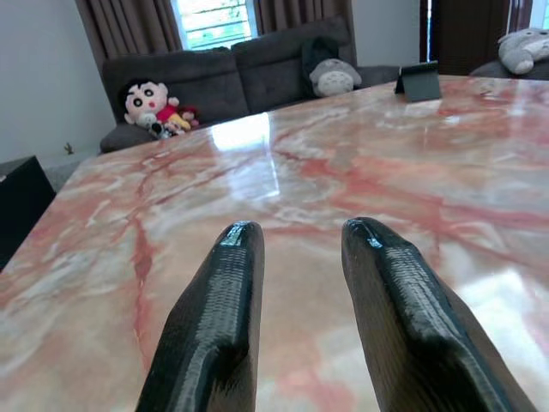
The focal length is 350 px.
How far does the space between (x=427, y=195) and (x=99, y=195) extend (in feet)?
1.446

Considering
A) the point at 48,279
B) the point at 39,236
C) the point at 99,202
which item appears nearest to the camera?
the point at 48,279

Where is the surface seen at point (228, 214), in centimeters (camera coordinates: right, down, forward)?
(-5.2, 1.0, 37.4)

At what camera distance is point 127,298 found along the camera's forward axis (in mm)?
277

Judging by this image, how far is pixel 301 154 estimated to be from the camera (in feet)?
1.654

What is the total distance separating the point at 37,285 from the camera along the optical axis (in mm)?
320

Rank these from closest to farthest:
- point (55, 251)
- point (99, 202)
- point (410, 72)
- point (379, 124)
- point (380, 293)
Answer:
point (380, 293)
point (55, 251)
point (99, 202)
point (379, 124)
point (410, 72)

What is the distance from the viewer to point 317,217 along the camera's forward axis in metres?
0.332

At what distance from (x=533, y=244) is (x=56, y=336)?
34.9cm

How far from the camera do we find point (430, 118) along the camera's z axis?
55.1cm

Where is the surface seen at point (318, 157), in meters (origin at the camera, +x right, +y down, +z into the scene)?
(0.057, -0.065, 0.480)

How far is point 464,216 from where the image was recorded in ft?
0.952

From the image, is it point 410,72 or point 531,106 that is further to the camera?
point 410,72

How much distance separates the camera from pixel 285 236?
0.313 metres

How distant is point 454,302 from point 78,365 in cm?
24.4

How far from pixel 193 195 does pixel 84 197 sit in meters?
0.191

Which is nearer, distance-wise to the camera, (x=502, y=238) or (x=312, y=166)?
(x=502, y=238)

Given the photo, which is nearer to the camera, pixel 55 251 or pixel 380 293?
pixel 380 293

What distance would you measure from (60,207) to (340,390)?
47.6 centimetres

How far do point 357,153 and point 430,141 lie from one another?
97 mm

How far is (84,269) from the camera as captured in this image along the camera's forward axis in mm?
328

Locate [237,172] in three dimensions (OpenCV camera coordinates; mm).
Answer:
(-55, -44, 483)

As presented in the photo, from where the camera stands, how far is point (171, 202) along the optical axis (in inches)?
17.10
